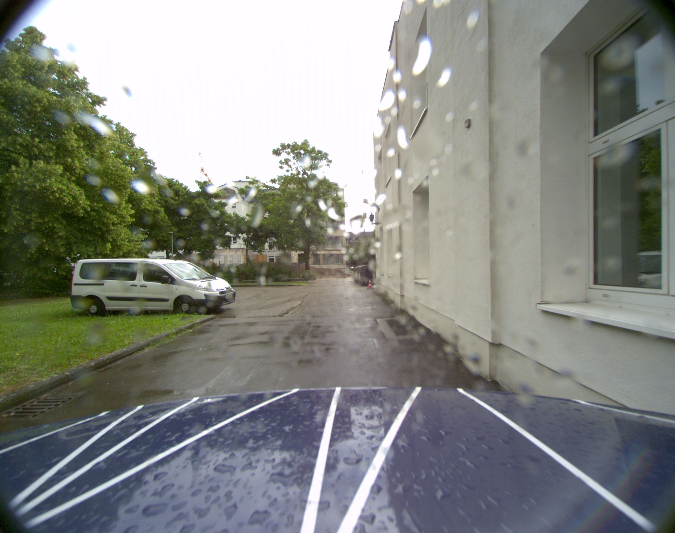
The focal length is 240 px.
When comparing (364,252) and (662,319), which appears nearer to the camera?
(662,319)

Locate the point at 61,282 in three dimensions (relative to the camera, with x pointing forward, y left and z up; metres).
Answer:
(12.30, 14.39, -0.69)

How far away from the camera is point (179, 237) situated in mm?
23250

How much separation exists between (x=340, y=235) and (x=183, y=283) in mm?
49818

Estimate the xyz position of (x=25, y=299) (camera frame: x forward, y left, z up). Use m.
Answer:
(13.39, 17.70, -1.72)

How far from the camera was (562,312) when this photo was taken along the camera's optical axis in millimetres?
2090

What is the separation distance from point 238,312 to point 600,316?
8.84 m

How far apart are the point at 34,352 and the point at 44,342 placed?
737 mm

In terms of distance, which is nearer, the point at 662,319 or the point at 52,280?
the point at 662,319

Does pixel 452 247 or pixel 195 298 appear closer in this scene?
pixel 452 247

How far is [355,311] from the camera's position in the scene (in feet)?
26.9

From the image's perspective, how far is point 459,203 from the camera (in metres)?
3.34

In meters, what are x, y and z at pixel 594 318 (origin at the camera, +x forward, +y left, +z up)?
(2.07, -2.23, -0.43)

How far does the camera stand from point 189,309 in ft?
24.0

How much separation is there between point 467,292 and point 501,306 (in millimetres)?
540

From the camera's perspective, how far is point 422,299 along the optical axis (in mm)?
5390

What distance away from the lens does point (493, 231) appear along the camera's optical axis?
8.80 ft

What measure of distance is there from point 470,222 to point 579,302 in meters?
1.39

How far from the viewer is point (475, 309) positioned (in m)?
3.04

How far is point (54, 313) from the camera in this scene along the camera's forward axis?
8377 millimetres

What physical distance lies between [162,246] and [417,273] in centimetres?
2573

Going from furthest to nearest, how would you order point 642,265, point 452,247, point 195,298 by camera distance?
1. point 195,298
2. point 452,247
3. point 642,265

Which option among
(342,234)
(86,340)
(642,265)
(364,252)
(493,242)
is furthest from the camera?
(364,252)
